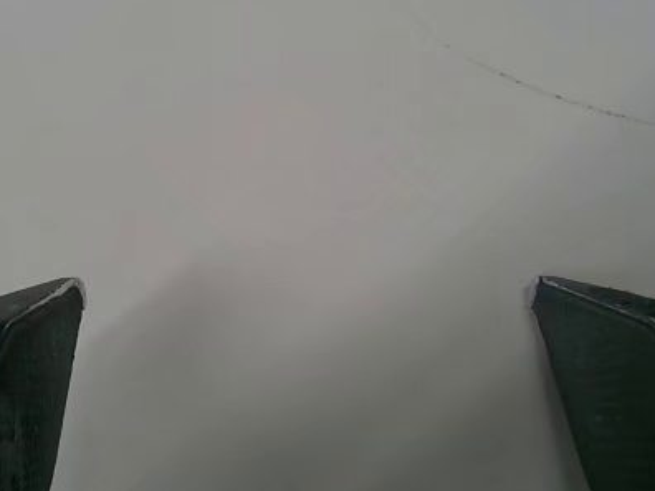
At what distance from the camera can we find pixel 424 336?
10.5 centimetres

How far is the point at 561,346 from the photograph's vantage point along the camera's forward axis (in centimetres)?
9.6

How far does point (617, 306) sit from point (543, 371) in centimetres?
2.2

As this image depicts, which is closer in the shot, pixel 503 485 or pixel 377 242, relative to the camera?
pixel 503 485

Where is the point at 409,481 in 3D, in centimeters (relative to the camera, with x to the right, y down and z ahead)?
(1.1, 3.3, 9.5)

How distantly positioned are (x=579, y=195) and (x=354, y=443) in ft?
0.18

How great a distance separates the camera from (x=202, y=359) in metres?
0.11

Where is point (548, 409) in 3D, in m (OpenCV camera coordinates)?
(0.031, 0.023, 0.097)

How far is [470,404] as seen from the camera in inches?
3.89

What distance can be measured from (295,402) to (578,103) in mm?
71

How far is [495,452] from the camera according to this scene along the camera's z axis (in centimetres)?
9.5

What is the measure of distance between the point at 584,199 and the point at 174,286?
70 millimetres

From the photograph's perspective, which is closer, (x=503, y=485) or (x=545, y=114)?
(x=503, y=485)

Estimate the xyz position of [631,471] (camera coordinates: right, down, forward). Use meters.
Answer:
(0.034, 0.026, 0.079)

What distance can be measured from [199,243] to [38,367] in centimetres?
4.6

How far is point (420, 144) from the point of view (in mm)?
121

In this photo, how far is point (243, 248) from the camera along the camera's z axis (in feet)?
0.38

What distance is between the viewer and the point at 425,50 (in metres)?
0.13

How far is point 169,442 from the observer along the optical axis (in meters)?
0.10
